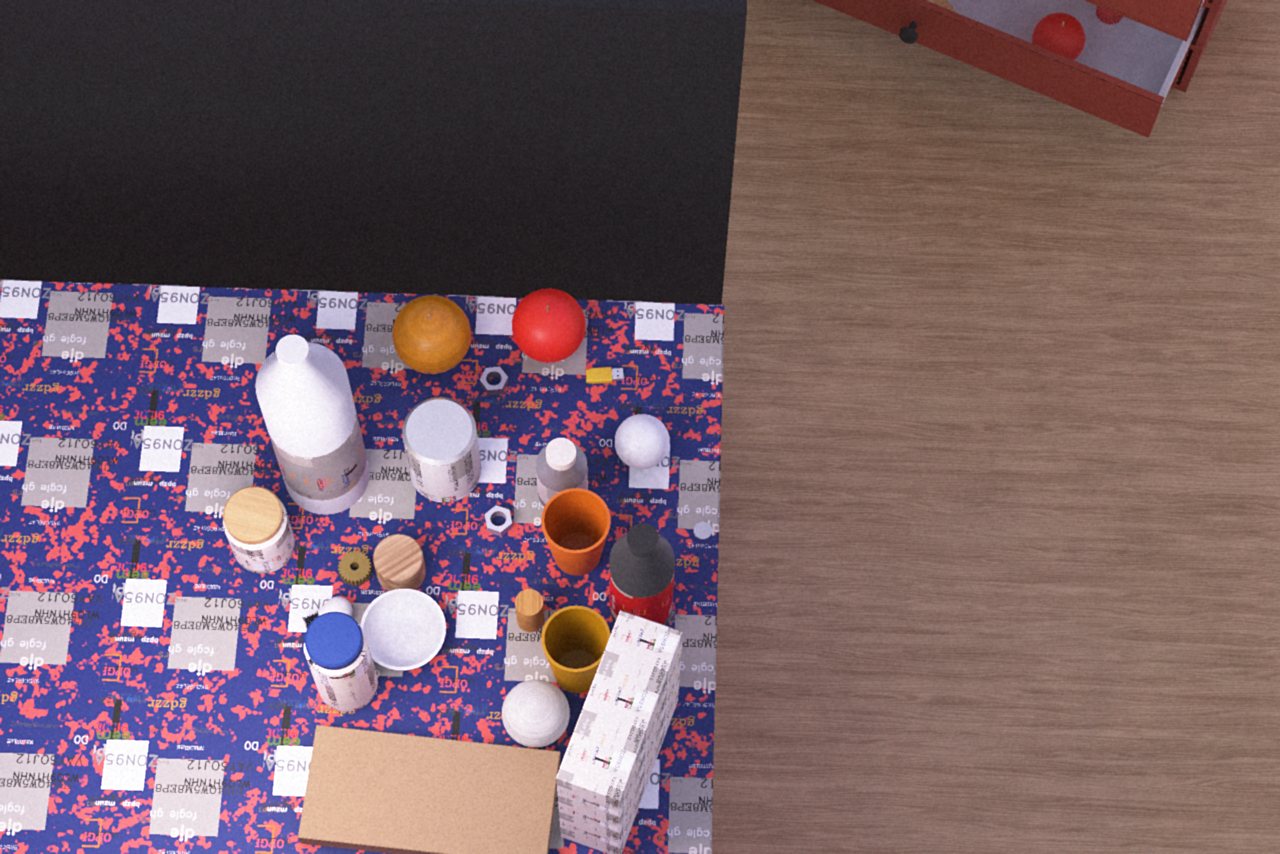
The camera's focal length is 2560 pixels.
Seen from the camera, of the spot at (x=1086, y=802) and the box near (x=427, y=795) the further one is the spot at (x=1086, y=802).
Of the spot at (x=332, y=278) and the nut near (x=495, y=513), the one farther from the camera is the spot at (x=332, y=278).
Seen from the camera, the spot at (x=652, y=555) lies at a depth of 2.44 meters.
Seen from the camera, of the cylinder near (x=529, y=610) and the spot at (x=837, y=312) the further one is the spot at (x=837, y=312).
